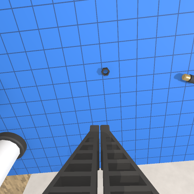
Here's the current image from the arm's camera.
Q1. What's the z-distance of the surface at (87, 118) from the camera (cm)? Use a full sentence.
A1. Measured from the camera, the surface at (87, 118) is 37.7 centimetres away.

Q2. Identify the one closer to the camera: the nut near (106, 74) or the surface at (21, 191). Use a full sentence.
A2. Of the nut near (106, 74) and the surface at (21, 191), the shallower in depth is the nut near (106, 74).

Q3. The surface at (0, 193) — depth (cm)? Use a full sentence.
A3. Measured from the camera, the surface at (0, 193) is 161.8 centimetres away.

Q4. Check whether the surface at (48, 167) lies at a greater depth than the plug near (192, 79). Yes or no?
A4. yes

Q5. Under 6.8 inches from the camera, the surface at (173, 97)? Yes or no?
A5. no

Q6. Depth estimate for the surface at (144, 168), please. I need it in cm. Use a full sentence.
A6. The surface at (144, 168) is at a depth of 65.0 centimetres.

